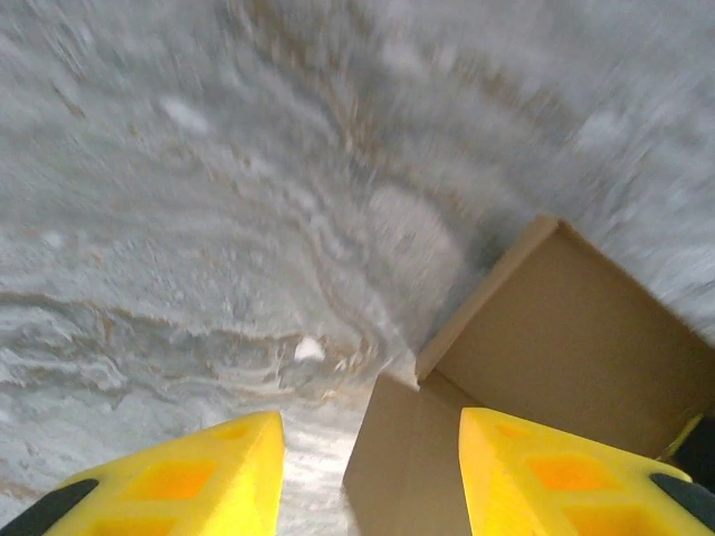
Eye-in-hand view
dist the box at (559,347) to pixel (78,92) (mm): 375
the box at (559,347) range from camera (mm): 335
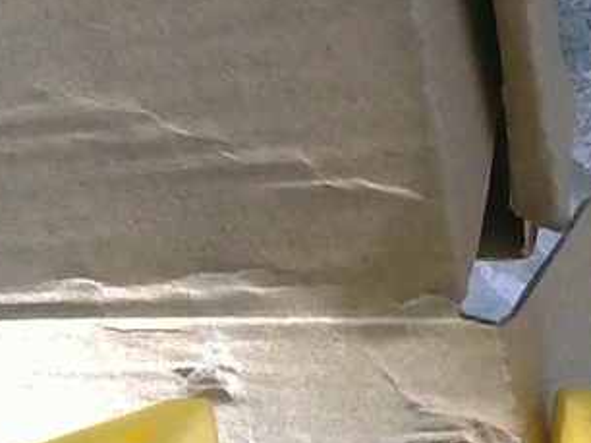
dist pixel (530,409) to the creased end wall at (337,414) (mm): 25
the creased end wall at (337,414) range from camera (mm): 100
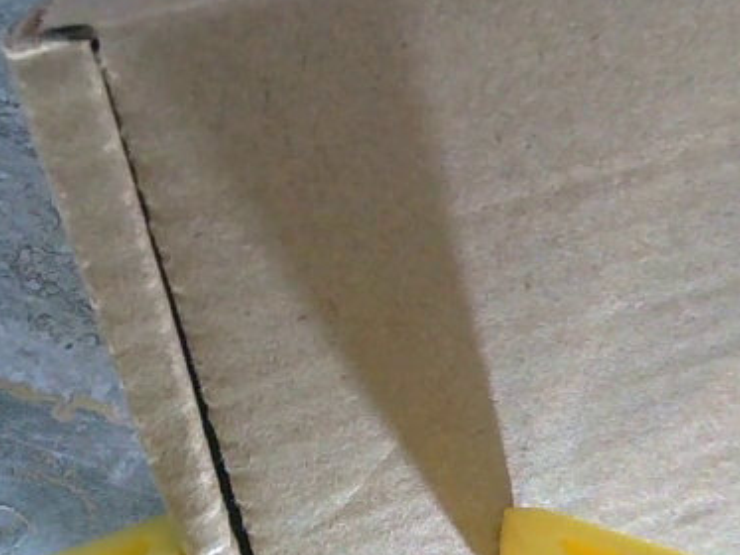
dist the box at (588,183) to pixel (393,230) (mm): 20
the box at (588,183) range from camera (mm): 75
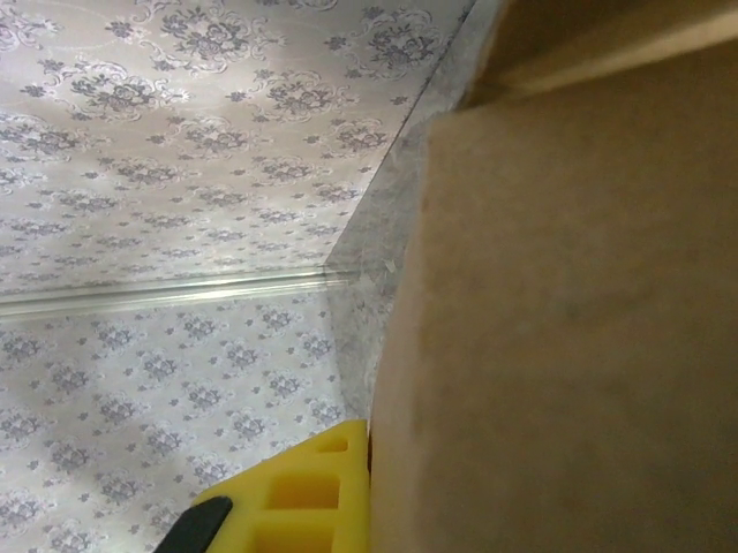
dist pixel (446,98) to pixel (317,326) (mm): 559
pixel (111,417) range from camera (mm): 691
